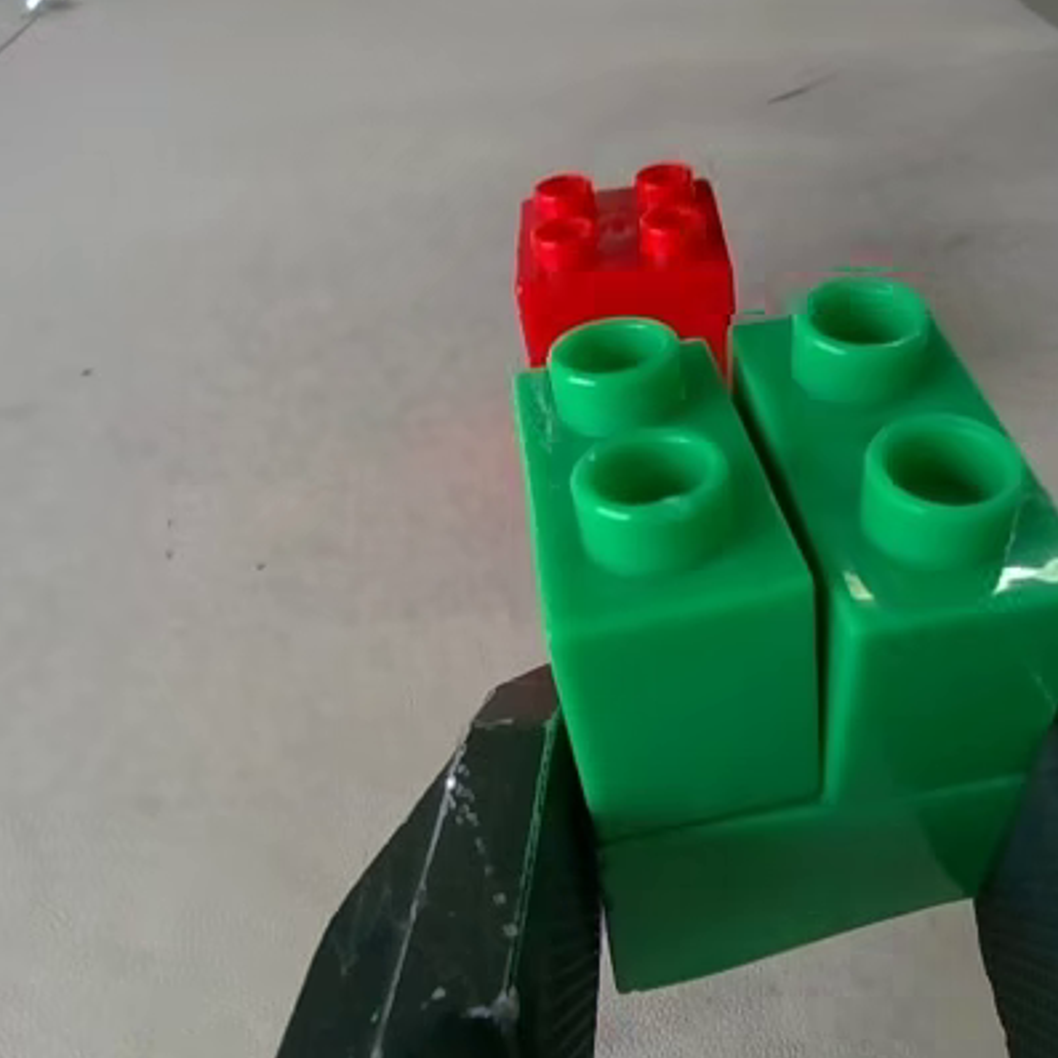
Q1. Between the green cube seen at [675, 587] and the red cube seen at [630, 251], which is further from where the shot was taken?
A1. The red cube

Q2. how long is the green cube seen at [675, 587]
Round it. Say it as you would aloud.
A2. Four centimetres

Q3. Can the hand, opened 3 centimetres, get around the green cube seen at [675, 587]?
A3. Yes

